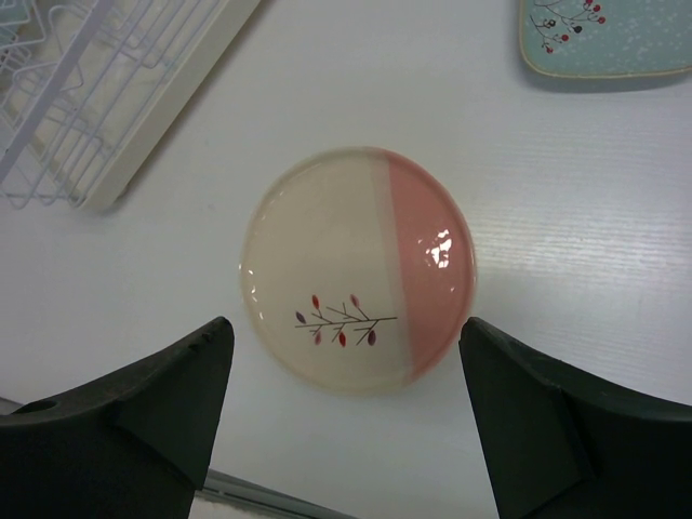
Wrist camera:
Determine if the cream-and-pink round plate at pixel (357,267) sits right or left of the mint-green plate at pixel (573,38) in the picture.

Left

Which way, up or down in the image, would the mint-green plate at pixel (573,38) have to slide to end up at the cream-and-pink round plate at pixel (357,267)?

Down

